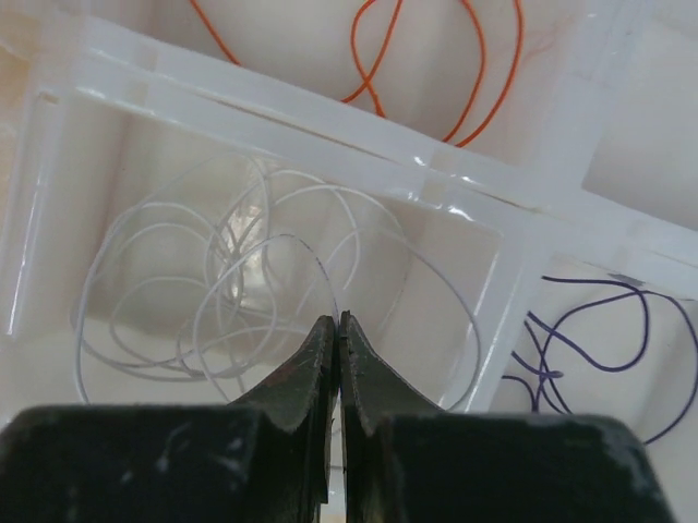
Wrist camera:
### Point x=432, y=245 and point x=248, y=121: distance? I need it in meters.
approx 0.10 m

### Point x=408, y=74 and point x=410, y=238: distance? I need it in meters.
approx 0.08 m

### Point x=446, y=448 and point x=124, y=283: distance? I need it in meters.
approx 0.20 m

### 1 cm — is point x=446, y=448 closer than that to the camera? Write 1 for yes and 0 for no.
0

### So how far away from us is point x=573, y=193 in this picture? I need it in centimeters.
14 cm from the camera.

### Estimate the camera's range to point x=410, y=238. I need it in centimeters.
Point x=410, y=238 sits about 21 cm away.

